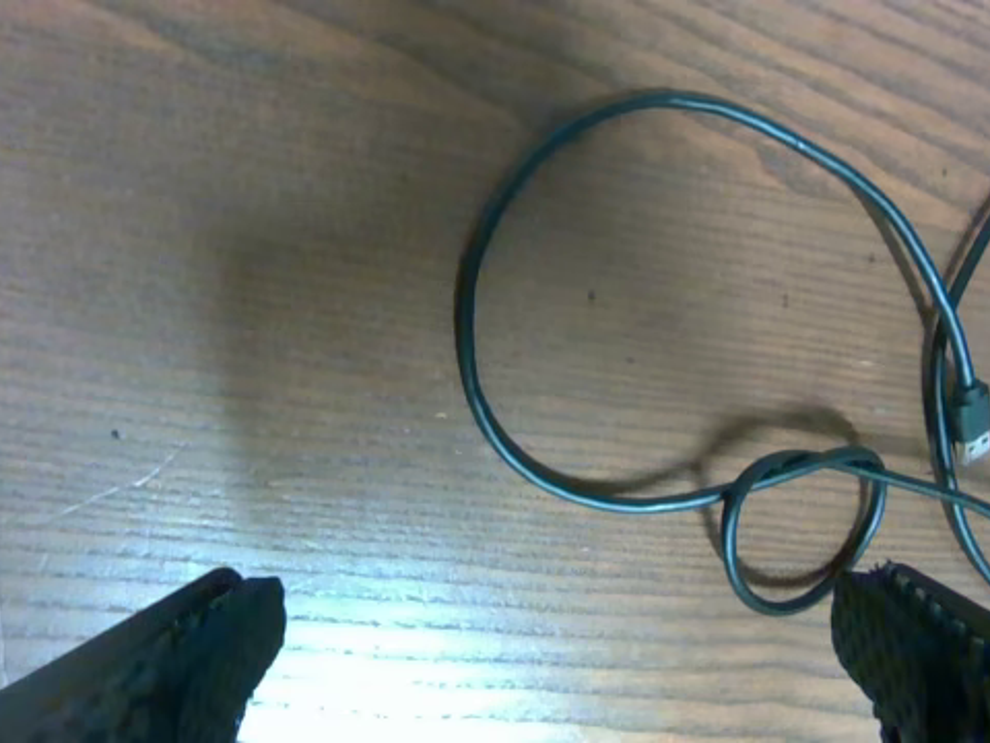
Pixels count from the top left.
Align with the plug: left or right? Easy: right.
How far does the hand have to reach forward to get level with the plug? 129 mm ahead.
